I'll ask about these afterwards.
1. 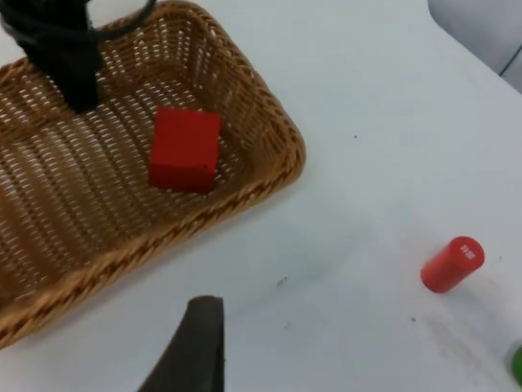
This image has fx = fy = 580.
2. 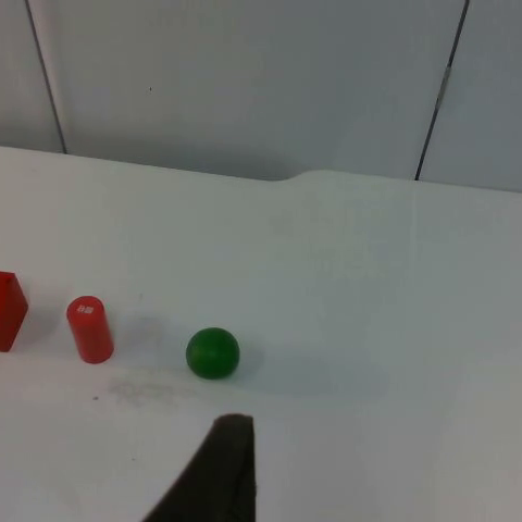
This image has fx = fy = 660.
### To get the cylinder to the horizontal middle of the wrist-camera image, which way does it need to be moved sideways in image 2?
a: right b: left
a

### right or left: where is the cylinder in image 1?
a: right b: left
a

